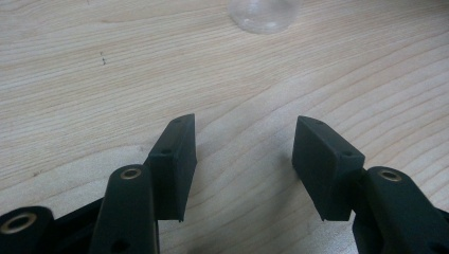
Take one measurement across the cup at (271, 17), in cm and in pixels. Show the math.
True size ≈ 4.6 cm
Edge pixels: (230, 17), (294, 17)
Size in pixels = 294 − 230 = 64 px
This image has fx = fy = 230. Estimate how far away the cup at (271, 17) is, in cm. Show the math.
Depth = focal length × true size ÷ size in pixels = 230 × 4.6 ÷ 64 = 16.5 cm
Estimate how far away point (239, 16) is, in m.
0.16
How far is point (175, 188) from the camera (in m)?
0.07
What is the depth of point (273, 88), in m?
0.13
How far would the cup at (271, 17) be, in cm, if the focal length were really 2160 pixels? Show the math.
Depth = focal length × true size ÷ size in pixels = 2160 × 4.6 ÷ 64 = 155.2 cm
